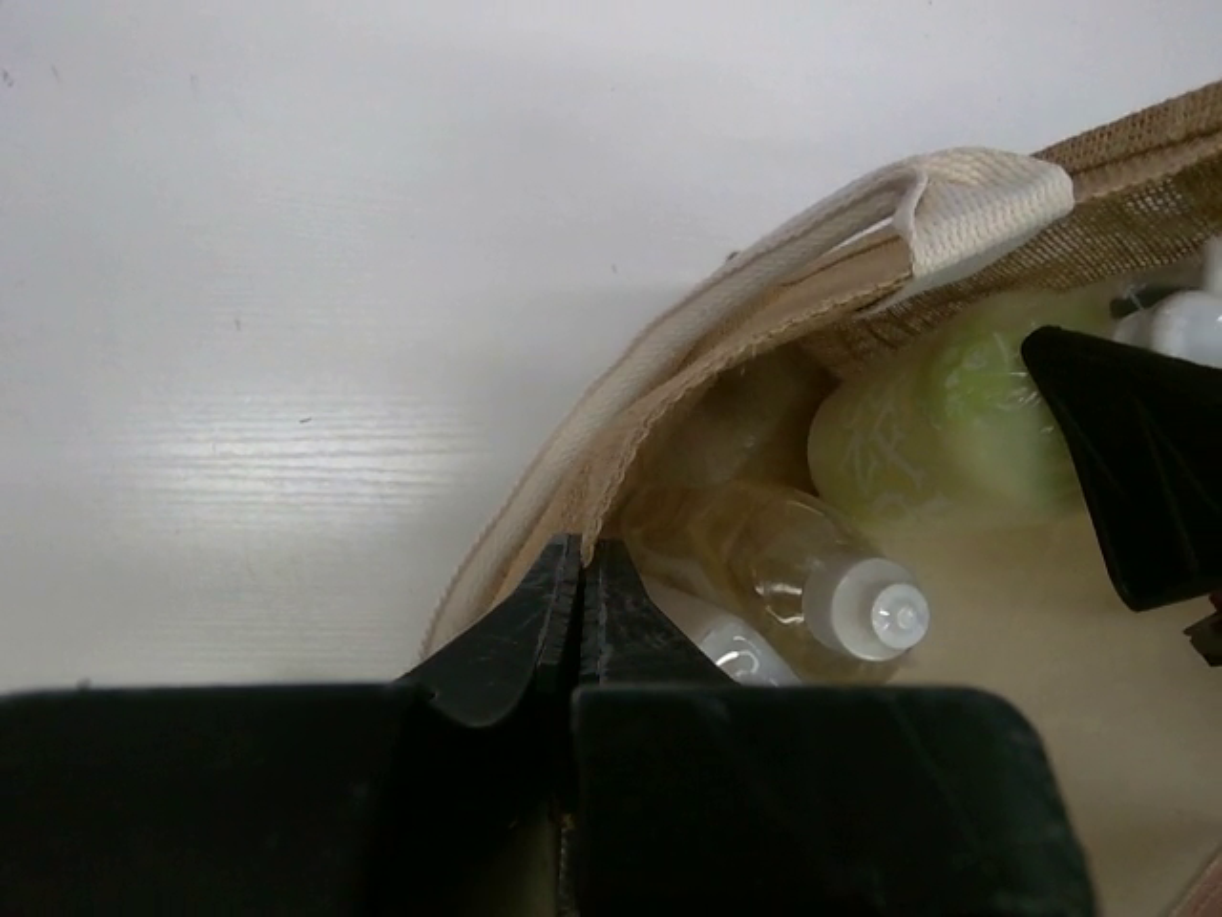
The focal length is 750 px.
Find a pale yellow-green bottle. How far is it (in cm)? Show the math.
Pixel: (944, 434)
Opposite edges: (957, 318), (976, 526)
Size in pixels = sqrt((976 - 957)^2 + (526 - 318)^2) = 209 px
Actual size ≈ 6.7 cm
Distance = focal length * actual size / size in pixels = 750 * 6.7 / 209 = 24.0 cm
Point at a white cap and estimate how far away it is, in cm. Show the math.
Pixel: (863, 602)
Opposite edges: (802, 607), (928, 607)
Size in pixels = 928 - 802 = 126 px
Actual size ≈ 3.6 cm
Distance = focal length * actual size / size in pixels = 750 * 3.6 / 126 = 21.4 cm
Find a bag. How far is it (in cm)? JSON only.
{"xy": [1121, 199], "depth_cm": 18.0}
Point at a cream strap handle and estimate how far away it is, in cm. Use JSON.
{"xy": [961, 205], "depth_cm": 13.9}
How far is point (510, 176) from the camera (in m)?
0.372
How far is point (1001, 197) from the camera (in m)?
0.138
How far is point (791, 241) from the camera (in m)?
0.157
